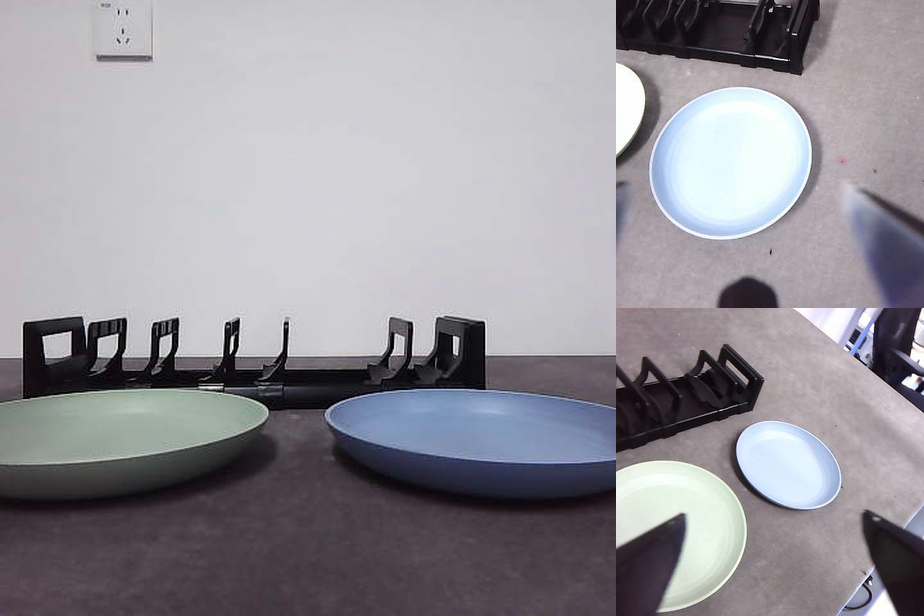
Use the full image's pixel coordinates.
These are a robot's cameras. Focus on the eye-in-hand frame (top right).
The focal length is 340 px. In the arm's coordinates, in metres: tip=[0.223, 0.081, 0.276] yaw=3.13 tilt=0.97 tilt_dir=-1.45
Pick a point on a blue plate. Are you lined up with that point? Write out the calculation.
Blue plate: pixel (730, 161)
Spot straight below the gripper: (786, 293)
Gap right in the image ≈ -0.063 m
Gap up in the image ≈ 0.151 m
Image right, in the arm's axes = (cos(yaw), sin(yaw)) = (cos(3.13), sin(3.13)) = (-1.000, 0.012)
Image up, in the arm's axes = (-sin(yaw), cos(yaw)) = (-0.012, -1.000)
Move = gap right * image right + gap up * image up = -0.063 * (-1.000, 0.012) + 0.151 * (-0.012, -1.000) = (0.061, -0.152) m
Target = tip + move = (0.223, 0.081) + (0.061, -0.152) = (0.284, -0.071) m
Distance to move = sqrt(0.061^2 + (-0.152)^2) = 0.164 m
Lined up (within 0.02 m)? 0.164 >= 0.02, so no
